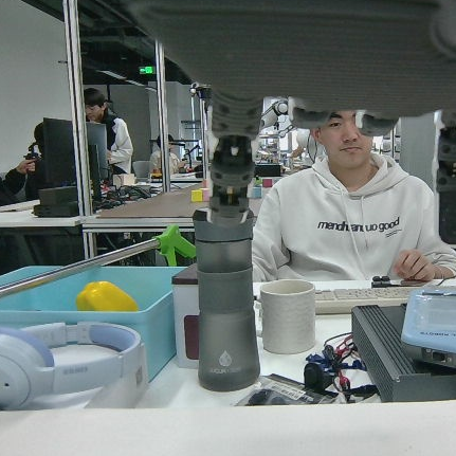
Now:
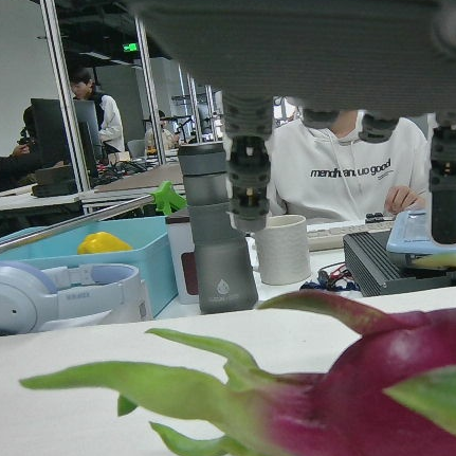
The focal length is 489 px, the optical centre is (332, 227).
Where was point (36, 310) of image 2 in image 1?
[30, 384]
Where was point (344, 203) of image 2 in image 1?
[349, 258]
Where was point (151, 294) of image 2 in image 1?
[149, 356]
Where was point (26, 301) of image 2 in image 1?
[21, 374]
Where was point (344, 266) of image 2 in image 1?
[350, 338]
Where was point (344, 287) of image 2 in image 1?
[350, 364]
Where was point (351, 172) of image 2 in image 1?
[359, 228]
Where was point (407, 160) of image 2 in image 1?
[417, 219]
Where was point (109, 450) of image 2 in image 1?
out of view
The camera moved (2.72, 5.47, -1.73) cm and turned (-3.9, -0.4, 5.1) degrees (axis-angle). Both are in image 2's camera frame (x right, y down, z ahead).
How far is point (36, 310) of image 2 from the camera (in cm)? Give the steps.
Same point in image 1: (30, 384)
Lens distortion: small
Corrected for the turn = (30, 384) rotated by (3.9, 0.4, -5.1) degrees = (54, 373)
Disparity in y = 373 − 310 = 63 px
Pixels from centre = 373 − 227 = 146 px
Depth = (focal length × move down − pixels from centre × move ahead) / disparity = (489 × 5.47 − 146 × (-1.73)) / 63 = (2674.83 − (-252.58)) / 63 = 2927.41 / 63 = 46.5 cm
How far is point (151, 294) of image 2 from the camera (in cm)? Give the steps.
Same point in image 1: (149, 356)
Lens distortion: small
Corrected for the turn = (149, 356) rotated by (3.9, 0.4, -5.1) degrees = (166, 336)
Disparity in y = 336 − 294 = 42 px
Pixels from centre = 336 − 227 = 109 px
Depth = (focal length × move down − pixels from centre × move ahead) / disparity = (489 × 5.47 − 109 × (-1.73)) / 42 = (2674.83 − (-188.57)) / 42 = 2863.4 / 42 = 68.2 cm
